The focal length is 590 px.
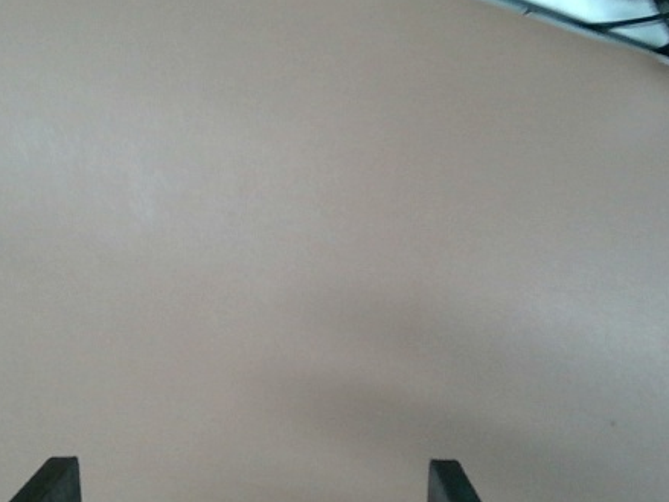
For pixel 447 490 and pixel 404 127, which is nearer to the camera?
pixel 447 490

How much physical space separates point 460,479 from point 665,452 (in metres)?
0.497

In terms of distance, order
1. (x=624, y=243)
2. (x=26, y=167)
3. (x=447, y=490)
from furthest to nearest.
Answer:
(x=624, y=243) > (x=26, y=167) > (x=447, y=490)

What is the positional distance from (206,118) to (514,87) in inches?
10.50

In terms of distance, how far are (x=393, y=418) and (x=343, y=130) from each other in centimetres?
25.5

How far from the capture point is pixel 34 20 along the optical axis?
1.627 ft

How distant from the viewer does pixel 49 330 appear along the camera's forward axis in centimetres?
50.0

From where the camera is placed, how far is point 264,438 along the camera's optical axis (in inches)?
20.23

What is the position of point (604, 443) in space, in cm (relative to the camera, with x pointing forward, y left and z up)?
(53.4, -23.8, -17.0)

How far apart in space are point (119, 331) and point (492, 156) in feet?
1.179

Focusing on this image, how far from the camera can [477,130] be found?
522 mm

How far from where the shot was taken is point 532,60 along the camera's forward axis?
52.5cm

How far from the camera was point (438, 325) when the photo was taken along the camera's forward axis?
52.3 centimetres

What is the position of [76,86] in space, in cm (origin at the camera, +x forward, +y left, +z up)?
(49.9, 22.3, 14.3)

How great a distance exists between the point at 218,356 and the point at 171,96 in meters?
0.229

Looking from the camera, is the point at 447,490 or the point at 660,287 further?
the point at 660,287

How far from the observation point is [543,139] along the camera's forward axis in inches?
20.73

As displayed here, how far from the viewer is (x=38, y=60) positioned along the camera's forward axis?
49.7 centimetres

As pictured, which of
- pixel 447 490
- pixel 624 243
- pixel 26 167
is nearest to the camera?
pixel 447 490

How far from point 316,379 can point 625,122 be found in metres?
0.348

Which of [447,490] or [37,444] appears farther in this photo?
[37,444]

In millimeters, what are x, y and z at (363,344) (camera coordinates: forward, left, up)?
(518, -25, -81)

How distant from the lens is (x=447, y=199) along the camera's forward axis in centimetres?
52.2
